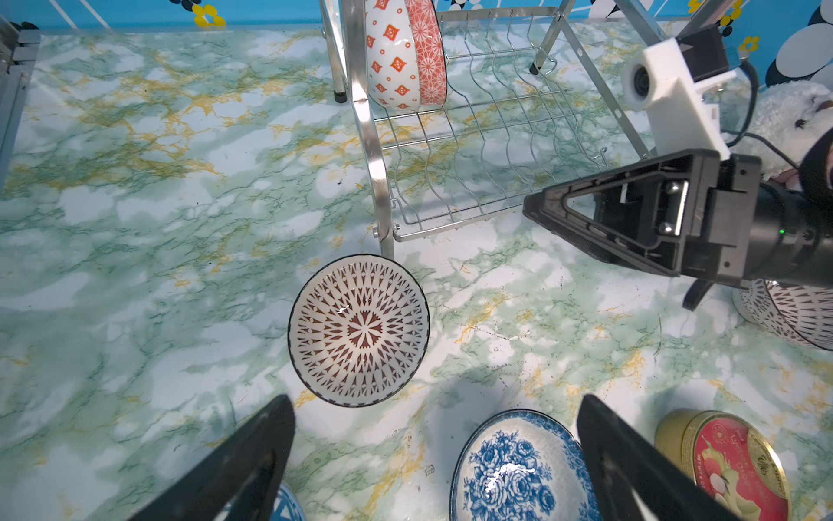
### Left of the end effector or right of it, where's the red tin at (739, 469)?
right

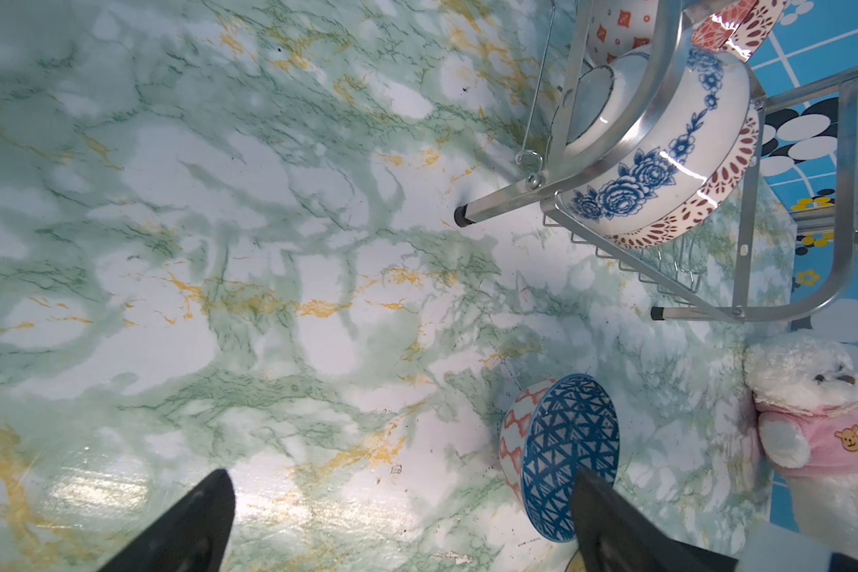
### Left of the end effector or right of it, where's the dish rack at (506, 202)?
right

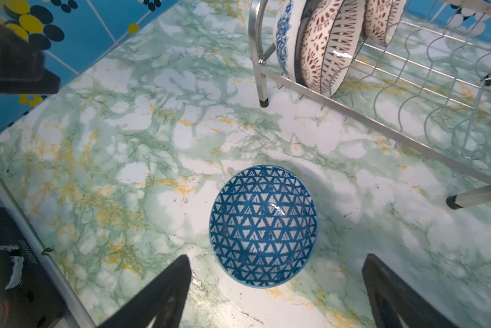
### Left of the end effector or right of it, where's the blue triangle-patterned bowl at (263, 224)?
left

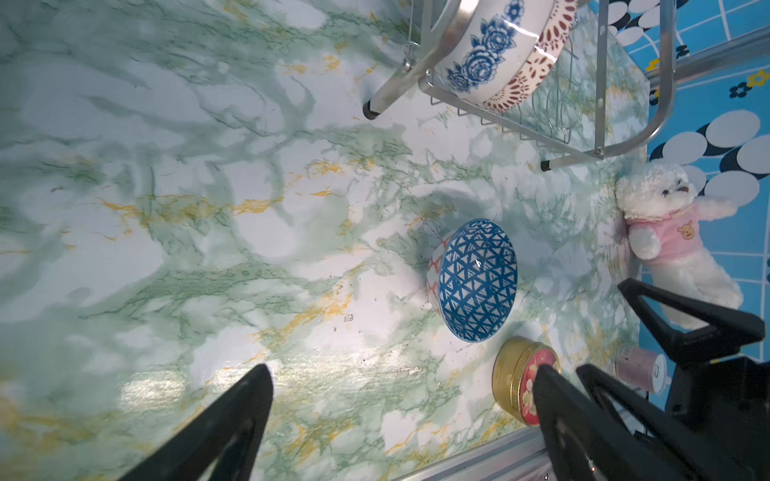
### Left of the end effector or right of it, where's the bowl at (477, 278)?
right

